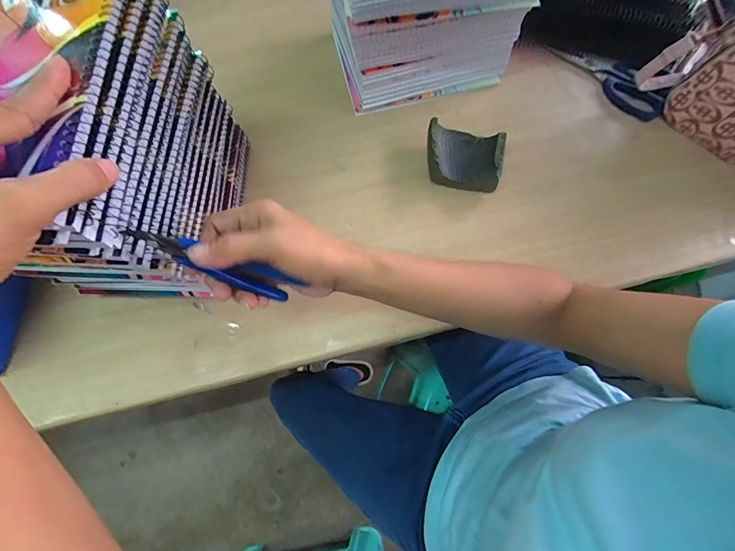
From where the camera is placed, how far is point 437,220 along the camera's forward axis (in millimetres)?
419

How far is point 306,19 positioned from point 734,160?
60.4 cm

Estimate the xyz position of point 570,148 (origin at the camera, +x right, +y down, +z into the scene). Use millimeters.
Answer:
(255, -160, 437)

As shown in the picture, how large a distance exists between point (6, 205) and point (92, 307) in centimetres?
31.2

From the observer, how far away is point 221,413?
1.21 metres

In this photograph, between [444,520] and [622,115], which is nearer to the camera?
[444,520]

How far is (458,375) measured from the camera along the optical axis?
54.4 cm

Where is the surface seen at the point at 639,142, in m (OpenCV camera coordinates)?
(0.352, -0.172, 0.451)

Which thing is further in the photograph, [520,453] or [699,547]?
[520,453]

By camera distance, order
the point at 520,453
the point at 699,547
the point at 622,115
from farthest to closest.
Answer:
the point at 622,115, the point at 520,453, the point at 699,547

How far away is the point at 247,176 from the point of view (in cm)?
43.7

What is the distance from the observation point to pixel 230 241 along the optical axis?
22.5 cm

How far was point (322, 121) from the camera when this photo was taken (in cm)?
47.3

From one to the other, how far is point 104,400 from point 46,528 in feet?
0.89

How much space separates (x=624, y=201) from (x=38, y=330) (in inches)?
27.94

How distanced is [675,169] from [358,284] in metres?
0.47

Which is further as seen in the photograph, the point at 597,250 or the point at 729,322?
the point at 597,250

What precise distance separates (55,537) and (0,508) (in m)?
0.02

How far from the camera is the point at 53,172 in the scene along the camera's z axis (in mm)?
167

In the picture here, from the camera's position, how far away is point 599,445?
226mm

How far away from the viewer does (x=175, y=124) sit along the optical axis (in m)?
0.28

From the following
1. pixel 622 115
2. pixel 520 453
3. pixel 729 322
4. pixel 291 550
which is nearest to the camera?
pixel 729 322

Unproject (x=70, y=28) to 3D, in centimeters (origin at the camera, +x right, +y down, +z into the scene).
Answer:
(-17.9, -14.9, 21.0)
